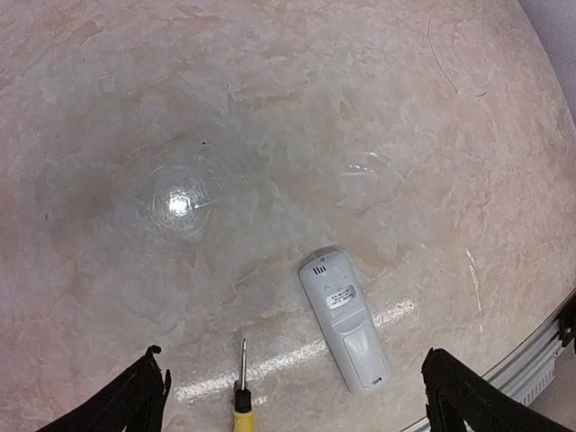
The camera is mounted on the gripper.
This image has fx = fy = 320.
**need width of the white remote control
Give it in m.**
0.043 m

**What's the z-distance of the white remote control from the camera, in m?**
0.260 m

